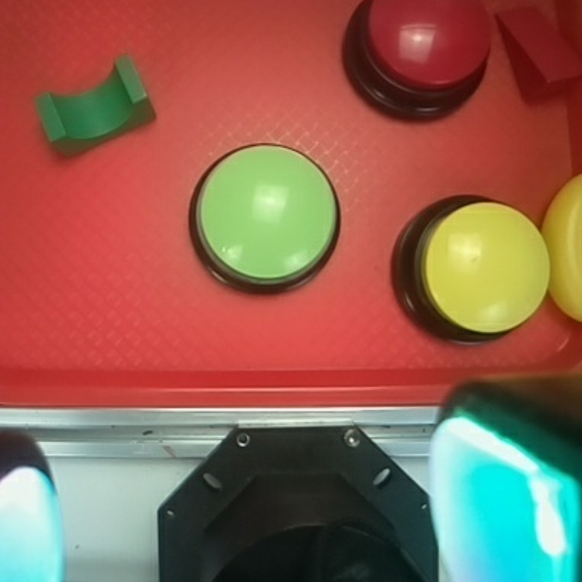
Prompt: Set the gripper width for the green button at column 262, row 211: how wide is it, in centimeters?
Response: 8.0 centimeters.

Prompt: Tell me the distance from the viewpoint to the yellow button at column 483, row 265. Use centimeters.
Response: 26.9 centimeters.

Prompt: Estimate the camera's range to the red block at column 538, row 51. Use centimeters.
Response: 29.4 centimeters.

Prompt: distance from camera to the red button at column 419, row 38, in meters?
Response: 0.277 meters.

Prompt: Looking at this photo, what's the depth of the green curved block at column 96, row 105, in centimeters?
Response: 30.2 centimeters.

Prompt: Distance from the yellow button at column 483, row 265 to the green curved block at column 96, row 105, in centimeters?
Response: 24.3 centimeters.

